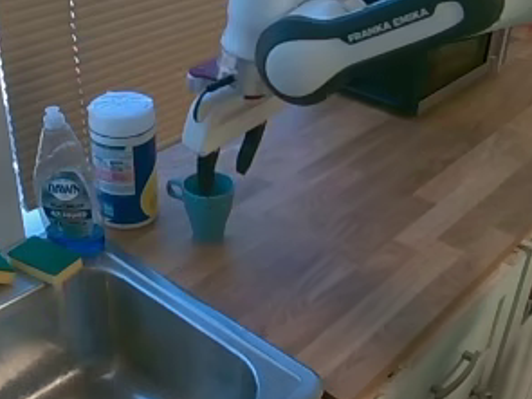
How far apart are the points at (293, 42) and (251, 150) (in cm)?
31.1
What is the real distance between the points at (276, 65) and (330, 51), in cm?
6.0
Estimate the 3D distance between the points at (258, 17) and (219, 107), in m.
0.120
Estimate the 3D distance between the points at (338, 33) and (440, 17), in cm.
10.0
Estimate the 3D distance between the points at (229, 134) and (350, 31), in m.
0.265
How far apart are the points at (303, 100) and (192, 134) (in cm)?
18.0
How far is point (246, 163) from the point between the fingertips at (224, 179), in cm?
4.3
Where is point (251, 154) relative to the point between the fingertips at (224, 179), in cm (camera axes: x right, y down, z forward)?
4.0, -3.7, 0.0
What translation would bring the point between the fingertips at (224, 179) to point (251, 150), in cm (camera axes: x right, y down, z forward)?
3.9, -4.2, -0.4
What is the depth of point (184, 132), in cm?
93.4
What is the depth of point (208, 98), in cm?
90.3
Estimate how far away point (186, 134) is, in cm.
93.3
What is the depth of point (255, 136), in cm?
104.5
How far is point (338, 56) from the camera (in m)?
0.757
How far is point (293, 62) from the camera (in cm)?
77.1
